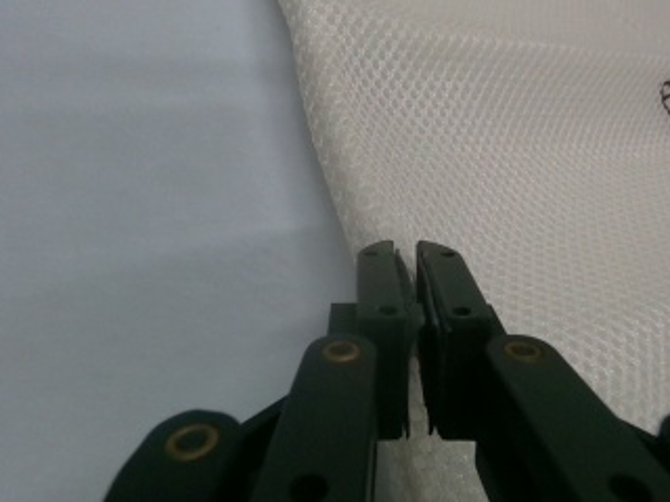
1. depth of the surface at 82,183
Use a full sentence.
Looking through the camera, the surface at 82,183 is about 12.4 cm away.
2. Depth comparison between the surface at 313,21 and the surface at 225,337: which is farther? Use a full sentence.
Comparing how far the surface at 313,21 and the surface at 225,337 are from the camera, the farther is the surface at 313,21.
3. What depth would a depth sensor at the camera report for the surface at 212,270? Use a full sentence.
Judging by eye, the surface at 212,270 is 12.5 cm from the camera.
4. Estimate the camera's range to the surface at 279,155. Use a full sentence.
From the viewpoint of this photo, the surface at 279,155 is 14.4 cm away.
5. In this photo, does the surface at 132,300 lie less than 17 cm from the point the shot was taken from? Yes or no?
yes
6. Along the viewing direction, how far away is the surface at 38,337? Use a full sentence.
From the lens, the surface at 38,337 is about 10.8 cm away.
